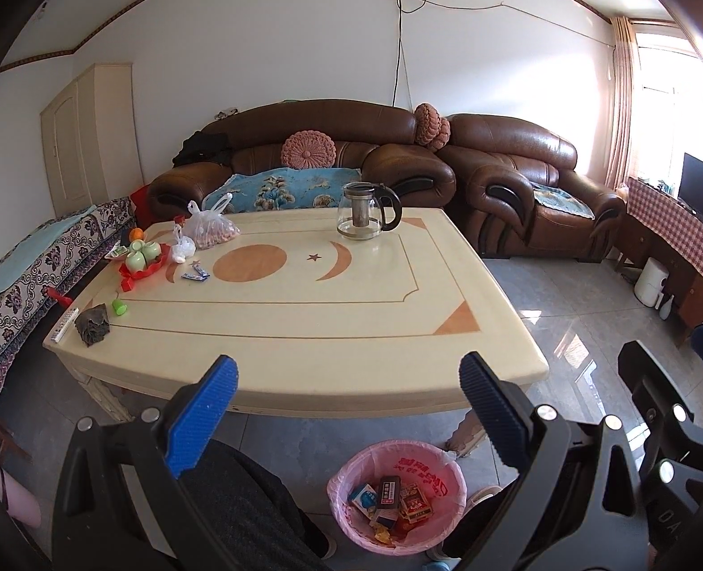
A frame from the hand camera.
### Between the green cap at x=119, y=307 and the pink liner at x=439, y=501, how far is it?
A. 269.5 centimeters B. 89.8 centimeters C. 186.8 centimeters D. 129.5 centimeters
B.

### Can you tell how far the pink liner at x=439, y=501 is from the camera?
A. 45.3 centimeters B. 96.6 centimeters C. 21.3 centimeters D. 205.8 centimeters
A.

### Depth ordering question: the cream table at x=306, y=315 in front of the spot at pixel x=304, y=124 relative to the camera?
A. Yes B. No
A.

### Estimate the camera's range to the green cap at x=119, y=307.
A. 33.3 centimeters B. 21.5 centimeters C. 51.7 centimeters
C.

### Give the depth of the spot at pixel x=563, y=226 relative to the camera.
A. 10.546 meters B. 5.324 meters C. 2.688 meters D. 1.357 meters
D.

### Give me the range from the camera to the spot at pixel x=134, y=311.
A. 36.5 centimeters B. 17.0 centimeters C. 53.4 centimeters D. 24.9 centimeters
C.

